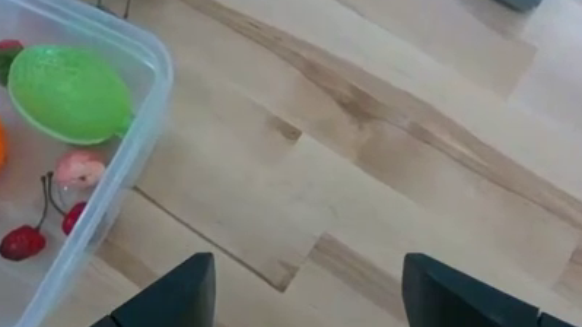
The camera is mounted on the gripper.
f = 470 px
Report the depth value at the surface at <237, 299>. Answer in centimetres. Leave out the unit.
26.9
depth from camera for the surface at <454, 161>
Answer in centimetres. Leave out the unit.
29.5
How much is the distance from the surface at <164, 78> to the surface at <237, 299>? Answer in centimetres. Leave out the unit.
12.9
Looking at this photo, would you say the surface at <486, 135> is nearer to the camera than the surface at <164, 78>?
No.
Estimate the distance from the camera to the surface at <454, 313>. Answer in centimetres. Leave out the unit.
8.3
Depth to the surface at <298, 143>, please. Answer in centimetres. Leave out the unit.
29.6
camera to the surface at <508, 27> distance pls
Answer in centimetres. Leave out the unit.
32.0
